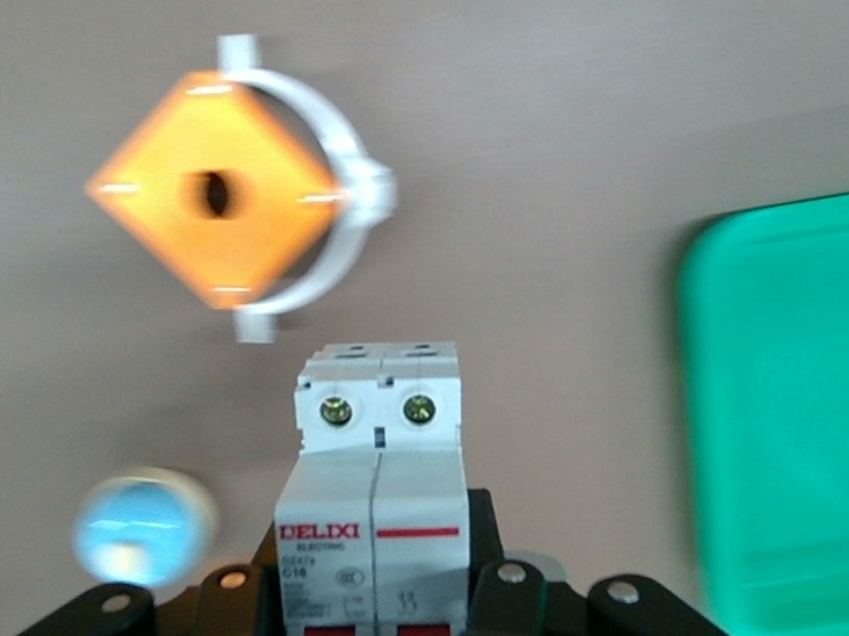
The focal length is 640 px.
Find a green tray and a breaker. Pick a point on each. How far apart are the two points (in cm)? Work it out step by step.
Green tray: at (815, 301), depth ~ 35.1 cm
Breaker: at (372, 509), depth ~ 11.8 cm
Offset across the image ~ 22.9 cm
Depth offset = 35.1 - 11.8 = 23.3 cm
Distance = sqrt(offset across the image**2 + depth offset**2) = sqrt(22.9**2 + 23.3**2) = 32.7 cm
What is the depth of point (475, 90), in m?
0.322
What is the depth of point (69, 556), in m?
0.374
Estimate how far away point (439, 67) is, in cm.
31.9
